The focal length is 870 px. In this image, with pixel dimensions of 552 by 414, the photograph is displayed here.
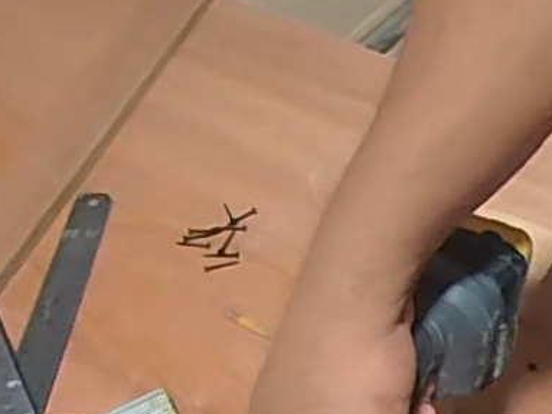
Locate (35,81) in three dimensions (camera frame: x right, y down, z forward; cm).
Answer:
(-28.7, -14.9, 105.4)

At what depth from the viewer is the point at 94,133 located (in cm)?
94.9

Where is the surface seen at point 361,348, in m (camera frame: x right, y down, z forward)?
(0.034, 0.057, 0.345)

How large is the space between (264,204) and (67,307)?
0.721ft

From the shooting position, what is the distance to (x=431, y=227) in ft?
1.13

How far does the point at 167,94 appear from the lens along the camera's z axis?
39.21 inches

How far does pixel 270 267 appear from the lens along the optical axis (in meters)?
0.82

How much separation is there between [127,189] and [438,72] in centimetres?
60.2

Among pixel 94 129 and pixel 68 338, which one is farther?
pixel 94 129

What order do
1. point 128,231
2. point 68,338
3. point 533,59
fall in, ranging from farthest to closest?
point 128,231 → point 68,338 → point 533,59

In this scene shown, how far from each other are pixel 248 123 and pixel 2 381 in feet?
1.34

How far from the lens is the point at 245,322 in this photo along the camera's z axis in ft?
2.51

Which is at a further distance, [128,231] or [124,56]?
[124,56]

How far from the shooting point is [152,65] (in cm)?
103.7

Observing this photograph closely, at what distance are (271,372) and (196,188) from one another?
534mm

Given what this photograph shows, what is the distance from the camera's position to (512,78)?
1.047 ft

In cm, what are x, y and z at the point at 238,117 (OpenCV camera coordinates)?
(-4.2, -10.1, 99.0)

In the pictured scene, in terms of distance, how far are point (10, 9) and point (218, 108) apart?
0.36 metres

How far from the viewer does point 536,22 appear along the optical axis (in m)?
0.31

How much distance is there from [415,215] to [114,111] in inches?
27.09

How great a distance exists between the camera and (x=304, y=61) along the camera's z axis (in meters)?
1.08

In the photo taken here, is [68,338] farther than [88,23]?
No

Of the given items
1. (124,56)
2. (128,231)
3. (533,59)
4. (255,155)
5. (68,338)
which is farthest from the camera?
(124,56)
